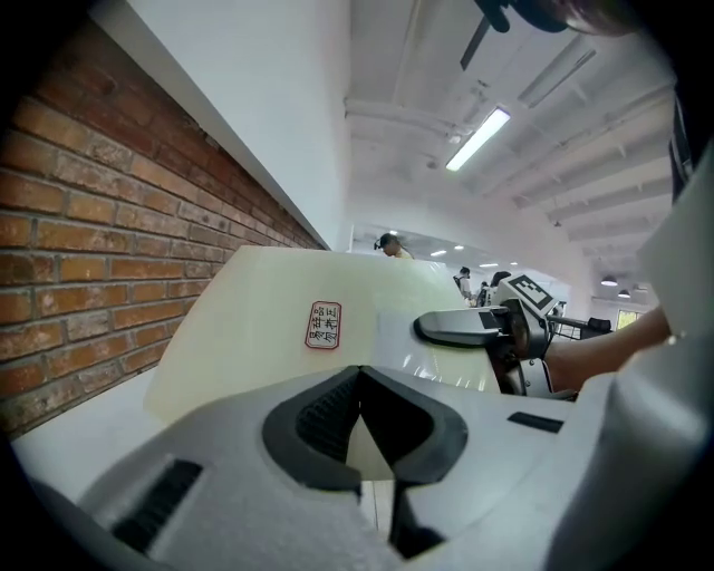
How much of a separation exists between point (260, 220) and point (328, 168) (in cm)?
94.8

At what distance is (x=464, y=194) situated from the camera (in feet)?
9.95

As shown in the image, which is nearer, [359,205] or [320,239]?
[320,239]

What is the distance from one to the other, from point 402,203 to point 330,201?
1925mm

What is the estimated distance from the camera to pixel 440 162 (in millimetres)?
2070

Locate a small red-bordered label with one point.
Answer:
(321, 325)

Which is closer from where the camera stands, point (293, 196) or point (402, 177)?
point (293, 196)

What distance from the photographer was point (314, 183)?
106.3 cm

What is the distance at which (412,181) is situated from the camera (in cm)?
300.2

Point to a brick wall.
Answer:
[67,247]

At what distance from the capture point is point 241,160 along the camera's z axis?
1.434ft

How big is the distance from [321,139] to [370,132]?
143.3 centimetres

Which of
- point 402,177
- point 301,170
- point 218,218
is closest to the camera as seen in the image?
point 218,218

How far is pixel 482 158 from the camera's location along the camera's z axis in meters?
1.93

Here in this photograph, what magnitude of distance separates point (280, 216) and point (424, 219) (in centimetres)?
297.1

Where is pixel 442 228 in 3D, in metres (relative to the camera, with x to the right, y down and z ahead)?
(1.759, -1.191, 3.164)

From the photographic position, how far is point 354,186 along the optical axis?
300.8 cm

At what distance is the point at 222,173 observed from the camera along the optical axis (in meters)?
0.44

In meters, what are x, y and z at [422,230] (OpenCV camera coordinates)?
(1.310, -1.113, 3.168)
